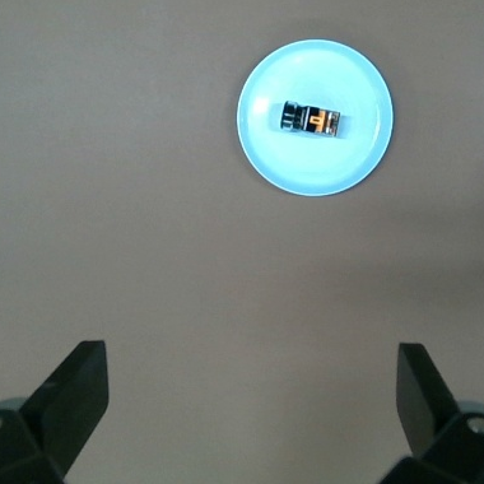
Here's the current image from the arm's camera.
Query: For my lab report, what is the width of the light blue plate, in centimeters?
Result: Roughly 18.7 cm
